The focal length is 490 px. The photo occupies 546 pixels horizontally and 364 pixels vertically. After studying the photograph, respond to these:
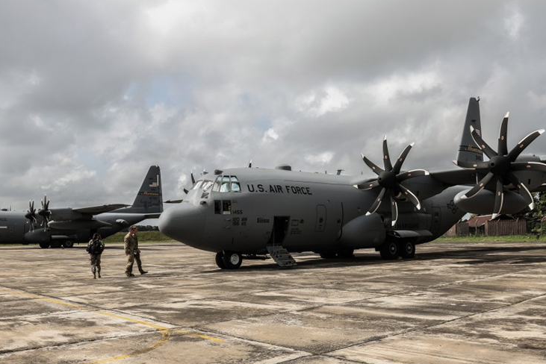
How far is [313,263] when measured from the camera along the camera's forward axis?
76.5ft

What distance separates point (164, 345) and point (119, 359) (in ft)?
2.66

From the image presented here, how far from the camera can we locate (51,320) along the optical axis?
29.3 feet

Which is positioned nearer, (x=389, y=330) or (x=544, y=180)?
(x=389, y=330)

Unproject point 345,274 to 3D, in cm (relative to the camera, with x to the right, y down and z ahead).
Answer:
(256, 327, 1747)

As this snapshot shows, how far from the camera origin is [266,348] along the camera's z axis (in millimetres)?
6544

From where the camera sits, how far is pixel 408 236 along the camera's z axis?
81.3 feet

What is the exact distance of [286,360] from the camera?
5952 millimetres

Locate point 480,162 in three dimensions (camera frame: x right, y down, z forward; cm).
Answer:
(870, -79, 2091)

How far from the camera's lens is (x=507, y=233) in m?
59.4

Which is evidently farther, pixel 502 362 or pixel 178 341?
pixel 178 341

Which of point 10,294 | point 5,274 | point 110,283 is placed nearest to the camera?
point 10,294

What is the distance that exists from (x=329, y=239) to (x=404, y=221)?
15.6ft

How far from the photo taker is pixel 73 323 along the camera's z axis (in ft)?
28.2

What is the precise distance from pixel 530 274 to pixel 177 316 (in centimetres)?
1246

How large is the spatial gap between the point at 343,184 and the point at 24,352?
19.3 meters

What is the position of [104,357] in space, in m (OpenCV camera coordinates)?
(-2.14, 2.24, 6.19)

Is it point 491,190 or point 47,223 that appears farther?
point 47,223

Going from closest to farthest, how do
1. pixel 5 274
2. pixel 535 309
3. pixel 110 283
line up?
1. pixel 535 309
2. pixel 110 283
3. pixel 5 274

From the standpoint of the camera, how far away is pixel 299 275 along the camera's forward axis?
17.2 meters

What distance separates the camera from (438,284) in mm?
13832

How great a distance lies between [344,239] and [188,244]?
8078 mm

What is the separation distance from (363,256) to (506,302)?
18521mm
